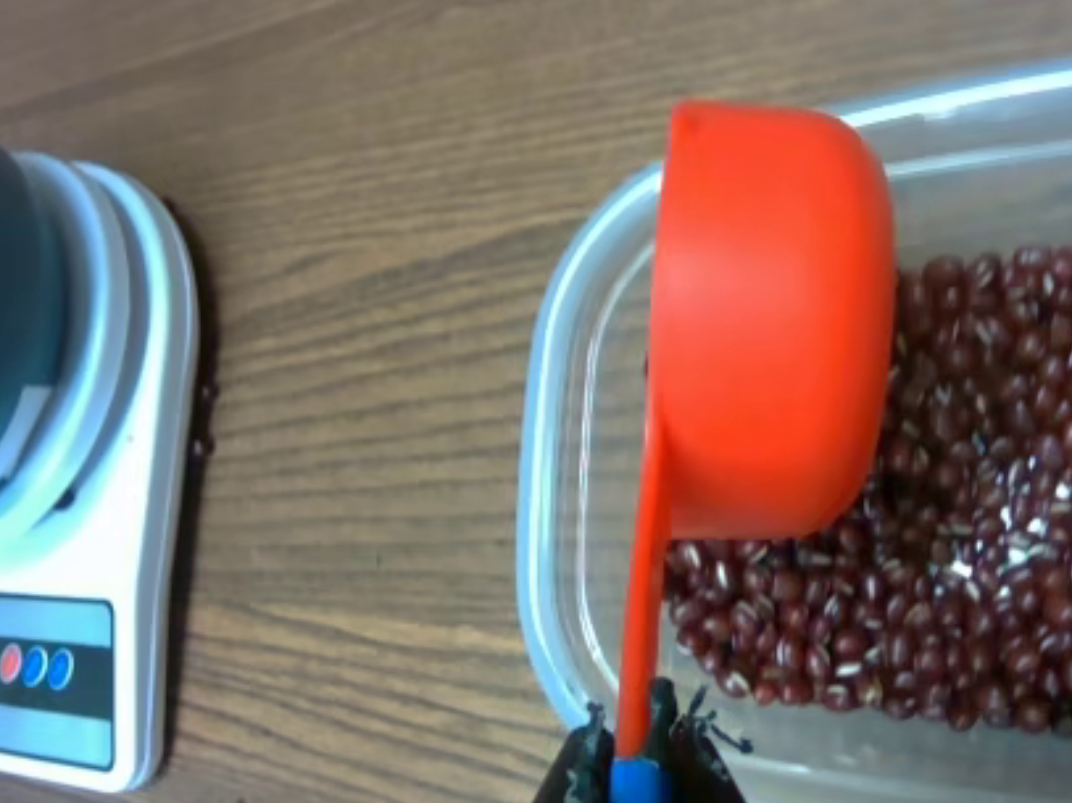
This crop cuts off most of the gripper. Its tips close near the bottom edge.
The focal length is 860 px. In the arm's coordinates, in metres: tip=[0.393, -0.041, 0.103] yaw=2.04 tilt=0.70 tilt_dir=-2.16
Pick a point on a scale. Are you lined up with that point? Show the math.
Scale: pixel (19, 601)
Spot straight below the gripper: (822, 702)
Error right in the image ≈ -0.283 m
Error up in the image ≈ 0.018 m
Image right, in the arm's axes = (cos(yaw), sin(yaw)) = (cos(2.04), sin(2.04)) = (-0.452, 0.892)
Image up, in the arm's axes = (-sin(yaw), cos(yaw)) = (-0.892, -0.452)
Move = error right × image right + error up × image up = -0.283 × (-0.452, 0.892) + 0.018 × (-0.892, -0.452) = (0.112, -0.261) m
Goal = tip + move = (0.393, -0.041) + (0.112, -0.261) = (0.505, -0.302) m
Distance to move = √(0.112² + (-0.261)²) = 0.284 m
Lined up (within 0.02 m)? 0.284 ≥ 0.02, so no
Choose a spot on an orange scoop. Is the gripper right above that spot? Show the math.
Orange scoop: pixel (773, 238)
Spot straight below the gripper: (822, 702)
Error right in the image ≈ 0.014 m (measured in the arm's xy plane; from this camera angle, the point appears left of the landing spot)
Error up in the image ≈ 0.061 m
Image right, in the arm's axes = (cos(yaw), sin(yaw)) = (cos(2.04), sin(2.04)) = (-0.452, 0.892)
Image up, in the arm's axes = (-sin(yaw), cos(yaw)) = (-0.892, -0.452)
Move = error right × image right + error up × image up = 0.014 × (-0.452, 0.892) + 0.061 × (-0.892, -0.452) = (-0.061, -0.015) m
Goal = tip + move = (0.393, -0.041) + (-0.061, -0.015) = (0.332, -0.056) m
Distance to move = √((-0.061)² + (-0.015)²) = 0.063 m
Lined up (within 0.02 m)? 0.063 ≥ 0.02, so no
